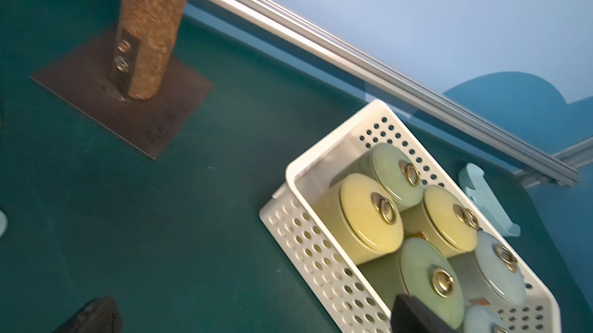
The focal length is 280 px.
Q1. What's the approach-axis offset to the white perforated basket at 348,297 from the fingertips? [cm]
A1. 11.2

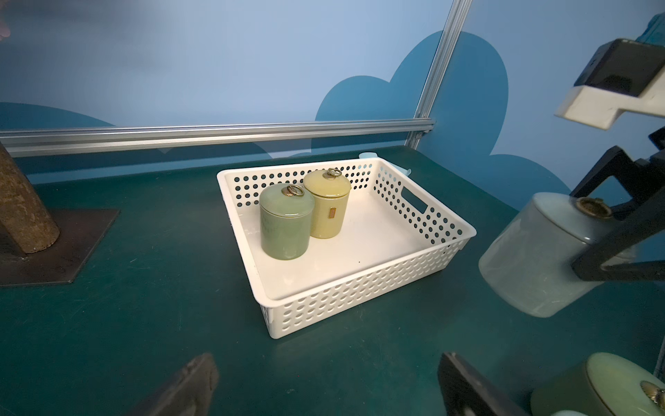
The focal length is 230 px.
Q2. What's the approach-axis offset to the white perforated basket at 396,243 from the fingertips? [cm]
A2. 29.7

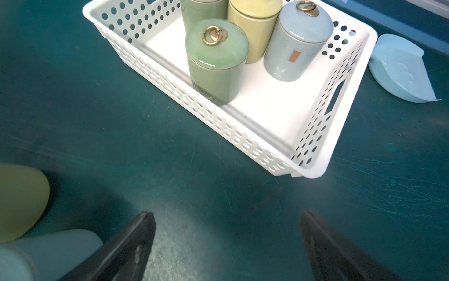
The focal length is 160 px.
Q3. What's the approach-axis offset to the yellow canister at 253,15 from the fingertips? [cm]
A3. 20.8

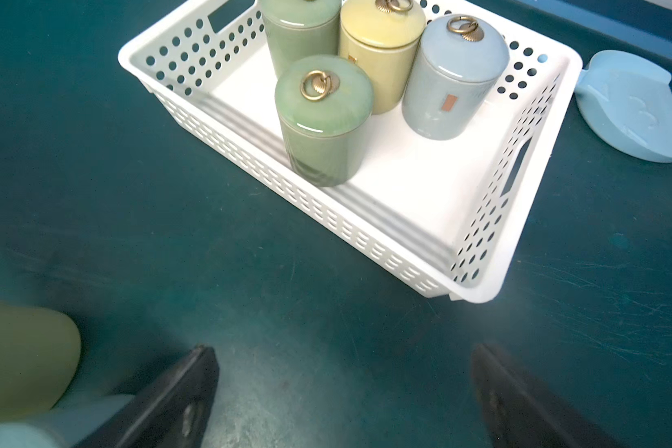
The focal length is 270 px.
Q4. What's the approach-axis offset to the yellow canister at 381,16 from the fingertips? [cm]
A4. 23.9

